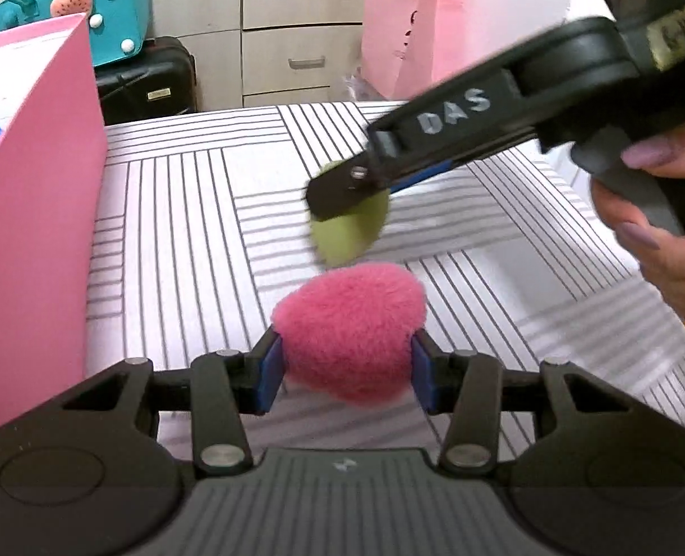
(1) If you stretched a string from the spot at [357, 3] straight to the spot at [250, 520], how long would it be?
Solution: 1134 millimeters
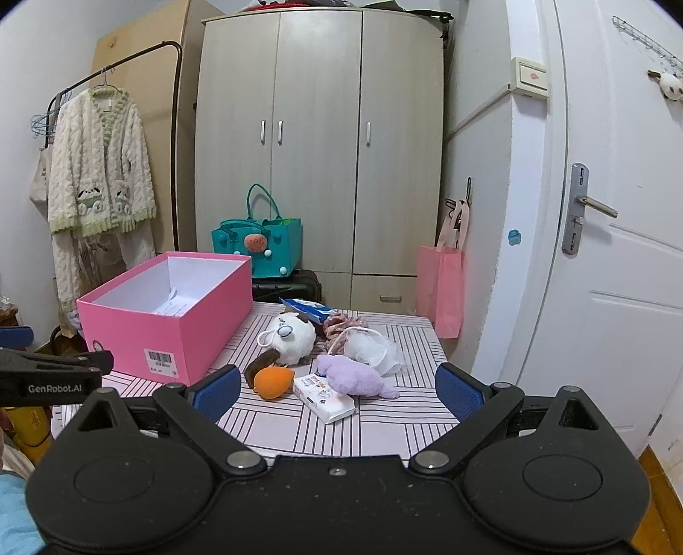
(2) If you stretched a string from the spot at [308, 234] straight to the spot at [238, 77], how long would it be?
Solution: 758 millimeters
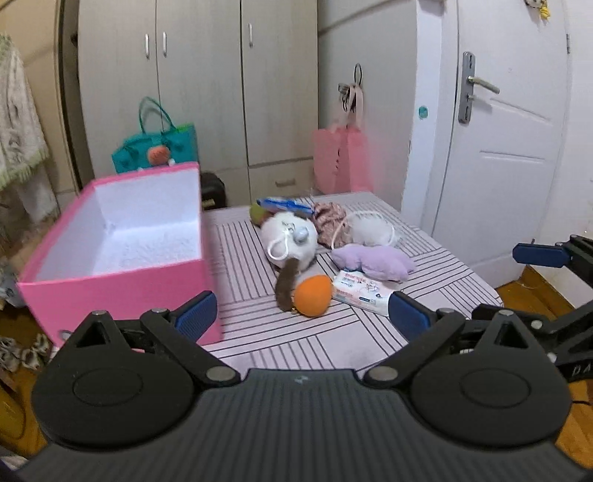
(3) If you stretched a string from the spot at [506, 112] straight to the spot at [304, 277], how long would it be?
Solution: 893 millimeters
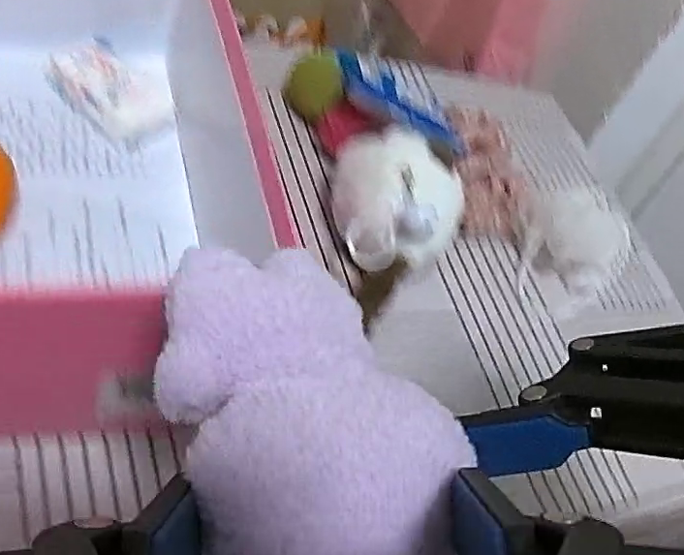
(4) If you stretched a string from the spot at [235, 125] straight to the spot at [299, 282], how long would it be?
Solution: 166 millimeters
